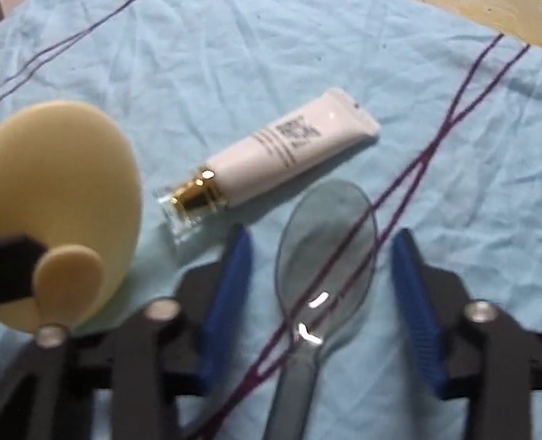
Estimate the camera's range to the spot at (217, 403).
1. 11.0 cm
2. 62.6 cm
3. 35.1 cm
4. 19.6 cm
1
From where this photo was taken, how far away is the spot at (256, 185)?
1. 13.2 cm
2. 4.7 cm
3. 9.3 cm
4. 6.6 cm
1
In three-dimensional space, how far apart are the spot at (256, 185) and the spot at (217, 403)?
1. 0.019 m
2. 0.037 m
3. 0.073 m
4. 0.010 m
3
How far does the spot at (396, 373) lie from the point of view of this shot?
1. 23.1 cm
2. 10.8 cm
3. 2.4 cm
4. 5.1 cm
2
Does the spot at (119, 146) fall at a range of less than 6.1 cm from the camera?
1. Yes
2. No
2
